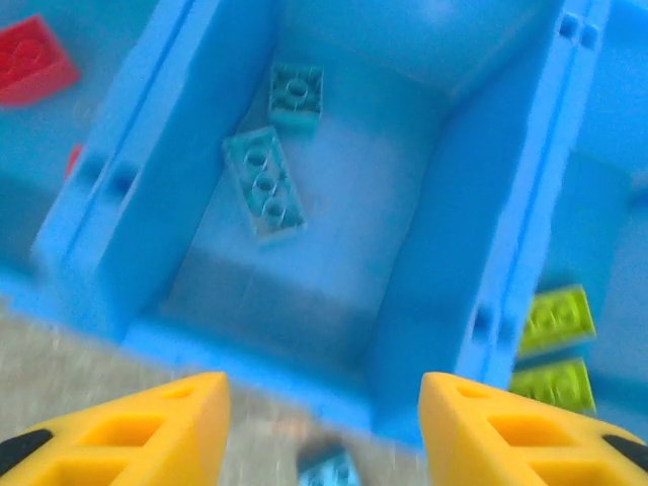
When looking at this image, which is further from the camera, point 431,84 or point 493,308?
point 431,84

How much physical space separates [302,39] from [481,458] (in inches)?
10.48

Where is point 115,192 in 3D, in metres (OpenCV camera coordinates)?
(-0.071, -0.018, 0.137)

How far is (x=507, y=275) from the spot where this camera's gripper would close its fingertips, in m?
0.099

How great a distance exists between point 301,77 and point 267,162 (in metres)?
0.060

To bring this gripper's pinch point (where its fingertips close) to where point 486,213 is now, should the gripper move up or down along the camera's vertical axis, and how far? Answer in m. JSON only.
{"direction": "up", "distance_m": 0.048}

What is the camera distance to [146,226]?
0.529 feet

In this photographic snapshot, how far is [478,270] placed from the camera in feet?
0.517

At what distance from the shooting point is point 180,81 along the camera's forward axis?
0.145 m

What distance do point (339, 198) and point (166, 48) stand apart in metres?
0.141

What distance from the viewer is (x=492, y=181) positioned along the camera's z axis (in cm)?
17.4

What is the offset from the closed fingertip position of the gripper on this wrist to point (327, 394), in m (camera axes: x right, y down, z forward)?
(0.003, 0.039, 0.100)

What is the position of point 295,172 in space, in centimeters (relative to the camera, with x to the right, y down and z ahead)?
(-1.5, -4.6, 25.8)

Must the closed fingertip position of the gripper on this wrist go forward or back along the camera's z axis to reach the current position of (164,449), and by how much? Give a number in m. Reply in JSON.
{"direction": "back", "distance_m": 0.034}

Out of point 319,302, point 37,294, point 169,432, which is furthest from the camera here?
point 319,302

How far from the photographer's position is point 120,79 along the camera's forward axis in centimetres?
14.1

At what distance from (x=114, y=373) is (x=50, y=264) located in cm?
12.3

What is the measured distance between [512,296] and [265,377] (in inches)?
4.57

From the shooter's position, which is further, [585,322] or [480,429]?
[585,322]

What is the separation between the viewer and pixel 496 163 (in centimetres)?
17.8

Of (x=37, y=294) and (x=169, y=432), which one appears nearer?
(x=169, y=432)

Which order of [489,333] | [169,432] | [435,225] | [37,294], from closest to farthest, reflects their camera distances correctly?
[169,432]
[489,333]
[37,294]
[435,225]

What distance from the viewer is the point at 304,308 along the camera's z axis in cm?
25.0

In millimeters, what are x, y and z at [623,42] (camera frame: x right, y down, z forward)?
(151, -100, 196)

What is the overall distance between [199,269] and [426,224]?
13.9cm

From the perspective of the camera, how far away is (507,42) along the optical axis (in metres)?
0.213

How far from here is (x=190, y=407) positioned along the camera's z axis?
0.072 meters
